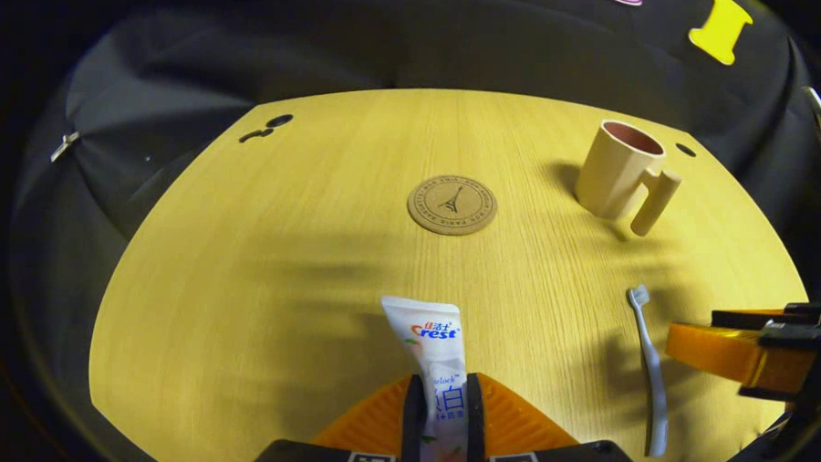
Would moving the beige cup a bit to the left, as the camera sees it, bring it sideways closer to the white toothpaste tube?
yes

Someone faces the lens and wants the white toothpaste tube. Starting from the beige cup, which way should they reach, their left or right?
right

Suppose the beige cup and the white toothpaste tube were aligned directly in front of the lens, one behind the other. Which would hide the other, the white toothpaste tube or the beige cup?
the white toothpaste tube

